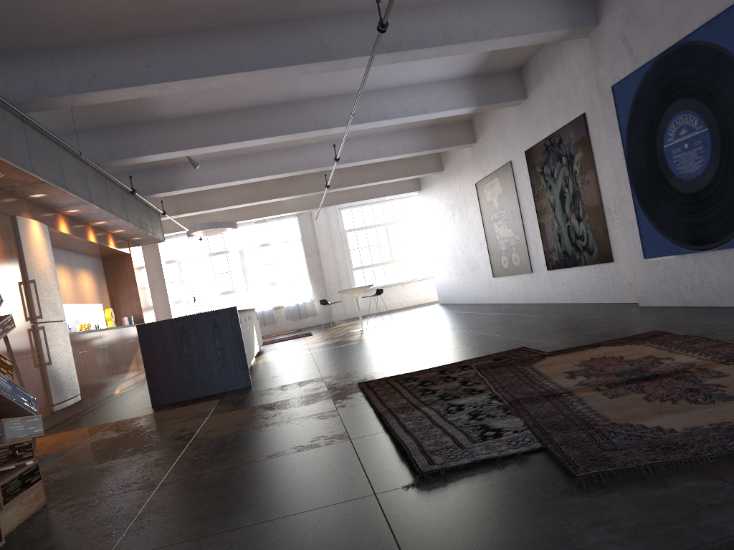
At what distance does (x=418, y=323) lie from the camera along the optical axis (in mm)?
12644

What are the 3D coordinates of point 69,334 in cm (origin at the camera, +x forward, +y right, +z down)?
(821, -420, 59)

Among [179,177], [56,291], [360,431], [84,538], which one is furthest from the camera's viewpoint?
[179,177]

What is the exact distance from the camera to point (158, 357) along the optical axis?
24.0 feet

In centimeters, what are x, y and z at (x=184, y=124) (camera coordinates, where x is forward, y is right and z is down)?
(966, -319, -251)

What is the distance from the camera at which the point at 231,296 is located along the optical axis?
20.9 metres

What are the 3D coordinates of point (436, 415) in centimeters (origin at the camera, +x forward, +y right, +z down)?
(389, 26, 78)

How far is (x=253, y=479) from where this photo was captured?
10.9ft

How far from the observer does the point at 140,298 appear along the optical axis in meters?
12.6

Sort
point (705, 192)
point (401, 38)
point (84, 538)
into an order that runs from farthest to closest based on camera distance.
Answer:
point (401, 38) → point (705, 192) → point (84, 538)

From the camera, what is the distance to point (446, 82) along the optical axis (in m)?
10.3

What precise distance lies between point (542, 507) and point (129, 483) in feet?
8.66

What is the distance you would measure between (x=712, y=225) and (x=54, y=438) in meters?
6.88

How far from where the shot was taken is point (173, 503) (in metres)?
3.15

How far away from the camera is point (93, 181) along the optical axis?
8948 millimetres

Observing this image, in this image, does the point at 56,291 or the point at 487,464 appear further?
the point at 56,291

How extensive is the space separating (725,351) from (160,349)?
580 cm

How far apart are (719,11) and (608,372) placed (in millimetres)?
3757

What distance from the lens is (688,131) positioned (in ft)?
21.1

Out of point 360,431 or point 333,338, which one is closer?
point 360,431

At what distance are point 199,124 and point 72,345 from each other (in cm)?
374

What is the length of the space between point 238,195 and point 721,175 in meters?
11.7

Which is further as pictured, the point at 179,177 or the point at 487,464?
the point at 179,177
